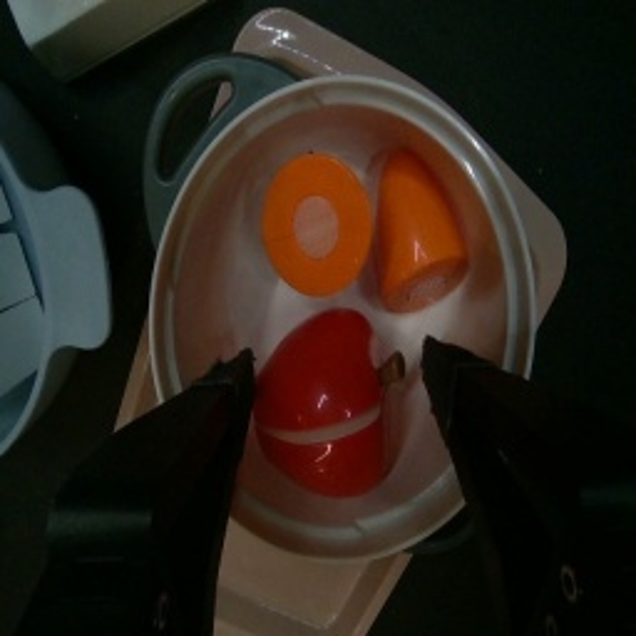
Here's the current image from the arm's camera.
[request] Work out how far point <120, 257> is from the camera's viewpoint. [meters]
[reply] Roughly 0.171 m.
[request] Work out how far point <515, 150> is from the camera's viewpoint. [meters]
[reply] Roughly 0.157 m.
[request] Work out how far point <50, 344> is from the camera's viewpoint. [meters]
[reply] Roughly 0.124 m.
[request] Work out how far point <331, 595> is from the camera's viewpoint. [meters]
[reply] Roughly 0.205 m.
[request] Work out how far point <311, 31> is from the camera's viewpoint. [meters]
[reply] Roughly 0.143 m.
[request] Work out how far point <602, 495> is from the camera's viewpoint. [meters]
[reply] Roughly 0.071 m.
